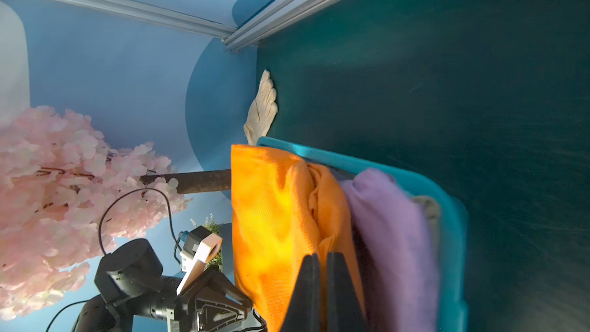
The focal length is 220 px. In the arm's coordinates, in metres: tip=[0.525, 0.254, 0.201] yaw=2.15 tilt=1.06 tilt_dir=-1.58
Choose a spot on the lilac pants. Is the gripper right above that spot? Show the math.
Lilac pants: at (391, 230)
Going straight down, the gripper lands at: (392, 247)
Offset right in the picture ≈ -0.002 m
Offset up in the picture ≈ 0.008 m
Picture right, in the arm's axes = (cos(yaw), sin(yaw)) = (cos(2.15), sin(2.15)) = (-0.547, 0.837)
Picture up, in the arm's axes = (-sin(yaw), cos(yaw)) = (-0.837, -0.547)
Move = offset right × picture right + offset up × picture up = -0.002 × (-0.547, 0.837) + 0.008 × (-0.837, -0.547) = (-0.006, -0.006) m
Goal = tip + move = (0.525, 0.254) + (-0.006, -0.006) = (0.519, 0.248) m
Distance to move = √((-0.006)² + (-0.006)²) = 0.008 m
Lined up (within 0.02 m)? 0.008 < 0.02, so yes
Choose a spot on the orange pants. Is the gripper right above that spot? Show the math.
Orange pants: at (270, 223)
Going straight down, the gripper lands at: (392, 247)
Offset right in the picture ≈ -0.182 m
Offset up in the picture ≈ -0.030 m, after correcting for the viewing angle (in raw pixels, the point is above the landing spot)
Picture right, in the arm's axes = (cos(yaw), sin(yaw)) = (cos(2.15), sin(2.15)) = (-0.547, 0.837)
Picture up, in the arm's axes = (-sin(yaw), cos(yaw)) = (-0.837, -0.547)
Move = offset right × picture right + offset up × picture up = -0.182 × (-0.547, 0.837) + (-0.030) × (-0.837, -0.547) = (0.125, -0.136) m
Goal = tip + move = (0.525, 0.254) + (0.125, -0.136) = (0.650, 0.118) m
Distance to move = √(0.125² + (-0.136)²) = 0.185 m
Lined up (within 0.02 m)? 0.185 ≥ 0.02, so no
